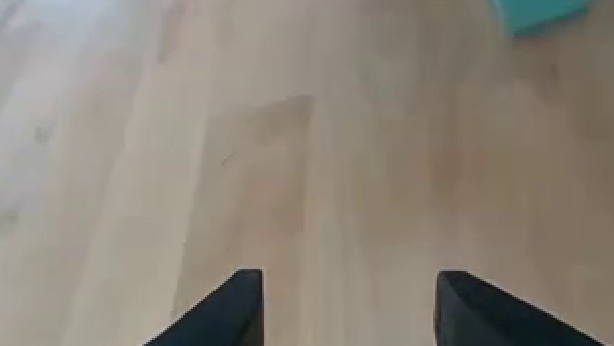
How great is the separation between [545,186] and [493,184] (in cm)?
1.6

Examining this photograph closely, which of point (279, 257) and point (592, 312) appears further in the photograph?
point (279, 257)

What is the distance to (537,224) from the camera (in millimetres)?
199

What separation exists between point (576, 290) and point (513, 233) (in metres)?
0.026

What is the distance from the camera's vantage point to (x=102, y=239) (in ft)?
0.880

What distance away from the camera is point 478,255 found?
0.199m

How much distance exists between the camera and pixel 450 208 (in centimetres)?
21.4

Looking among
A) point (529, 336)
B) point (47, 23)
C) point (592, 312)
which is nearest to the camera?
point (529, 336)

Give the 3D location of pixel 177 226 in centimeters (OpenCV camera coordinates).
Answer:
(-5.0, 2.1, 25.6)

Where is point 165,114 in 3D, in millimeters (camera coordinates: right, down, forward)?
(-66, -27, 306)

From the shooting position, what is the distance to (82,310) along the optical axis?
24.6 centimetres

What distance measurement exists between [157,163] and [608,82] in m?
0.179

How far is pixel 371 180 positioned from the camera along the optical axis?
23.4cm

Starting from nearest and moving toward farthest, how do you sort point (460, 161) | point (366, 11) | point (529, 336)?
point (529, 336), point (460, 161), point (366, 11)

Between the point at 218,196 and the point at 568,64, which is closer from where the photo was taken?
the point at 568,64

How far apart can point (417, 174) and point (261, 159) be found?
66mm

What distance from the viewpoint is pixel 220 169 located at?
0.268 m

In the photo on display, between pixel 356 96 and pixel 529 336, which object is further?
pixel 356 96

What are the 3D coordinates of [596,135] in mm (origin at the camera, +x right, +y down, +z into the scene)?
(92, -12, 212)

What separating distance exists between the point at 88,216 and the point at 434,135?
0.489 ft

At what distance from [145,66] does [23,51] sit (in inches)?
4.42

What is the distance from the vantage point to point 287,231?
0.765 ft

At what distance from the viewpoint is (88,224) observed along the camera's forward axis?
0.277 m
